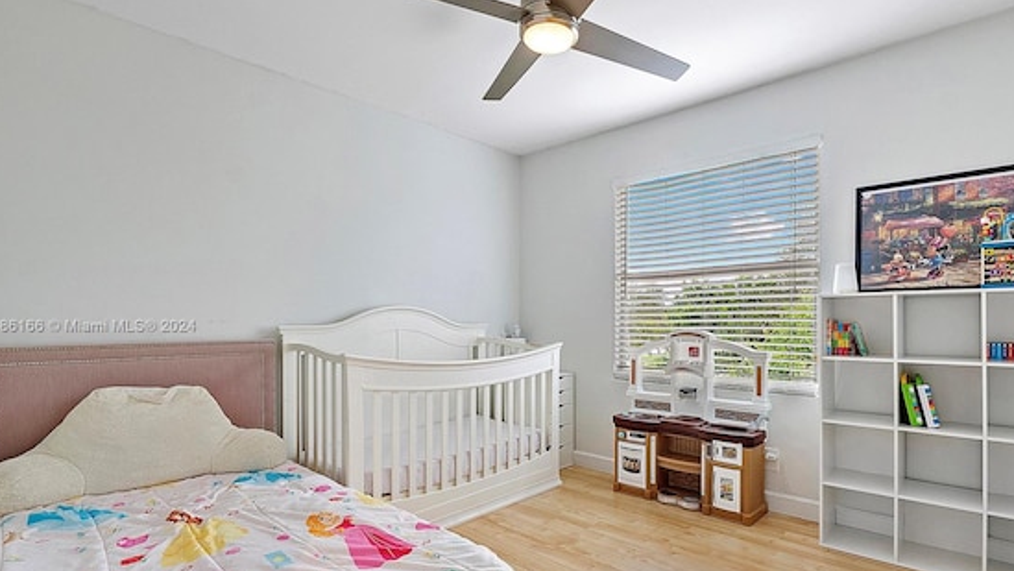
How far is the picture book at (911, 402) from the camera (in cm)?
241.2
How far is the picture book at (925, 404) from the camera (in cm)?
237.9
